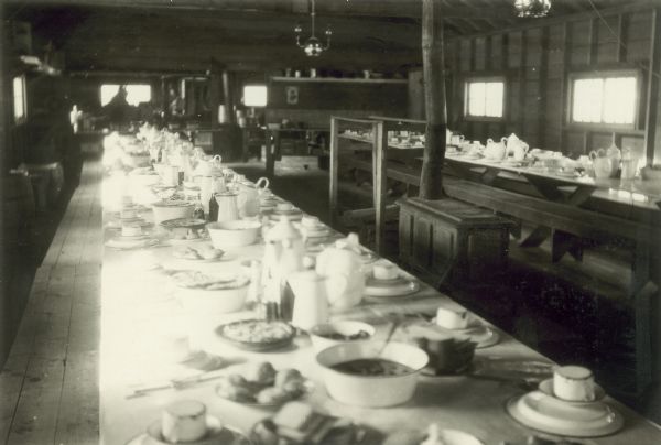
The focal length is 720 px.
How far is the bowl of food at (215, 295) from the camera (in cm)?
255.3
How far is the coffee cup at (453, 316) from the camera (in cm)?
235.2
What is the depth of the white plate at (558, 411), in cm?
169.4
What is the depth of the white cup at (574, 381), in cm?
173.1
